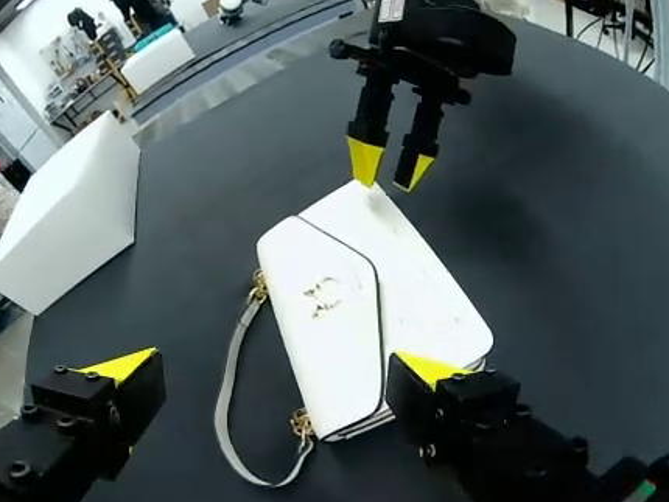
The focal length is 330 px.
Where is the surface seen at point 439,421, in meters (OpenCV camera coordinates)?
(0.030, 0.045, 0.077)

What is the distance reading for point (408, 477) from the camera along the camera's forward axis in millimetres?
205

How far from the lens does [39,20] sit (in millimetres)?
2549

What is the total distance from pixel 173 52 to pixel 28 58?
4867mm

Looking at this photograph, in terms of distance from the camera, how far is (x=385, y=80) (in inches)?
9.47

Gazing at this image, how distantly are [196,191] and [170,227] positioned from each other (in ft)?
0.254

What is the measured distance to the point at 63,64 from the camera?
3277 mm

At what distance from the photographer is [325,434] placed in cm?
19.5

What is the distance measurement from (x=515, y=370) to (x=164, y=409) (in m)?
0.340

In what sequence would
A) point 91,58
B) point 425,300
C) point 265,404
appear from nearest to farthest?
point 425,300 → point 265,404 → point 91,58

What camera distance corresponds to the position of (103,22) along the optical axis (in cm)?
321.5

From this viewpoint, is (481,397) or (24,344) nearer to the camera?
(481,397)

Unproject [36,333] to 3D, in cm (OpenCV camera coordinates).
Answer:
(-56.0, 16.9, 42.4)

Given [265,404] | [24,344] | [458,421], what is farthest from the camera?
[24,344]

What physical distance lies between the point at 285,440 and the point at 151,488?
0.527 feet

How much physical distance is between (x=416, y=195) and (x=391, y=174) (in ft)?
0.155

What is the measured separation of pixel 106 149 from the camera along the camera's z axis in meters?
0.520

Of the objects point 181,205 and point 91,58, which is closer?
point 181,205

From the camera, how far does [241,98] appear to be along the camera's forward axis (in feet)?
2.239

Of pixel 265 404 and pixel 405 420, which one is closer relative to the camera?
pixel 405 420

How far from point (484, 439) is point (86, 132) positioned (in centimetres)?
84.4

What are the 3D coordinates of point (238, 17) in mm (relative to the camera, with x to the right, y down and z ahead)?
(-475, -1319, 1458)

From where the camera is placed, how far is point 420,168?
0.280 metres
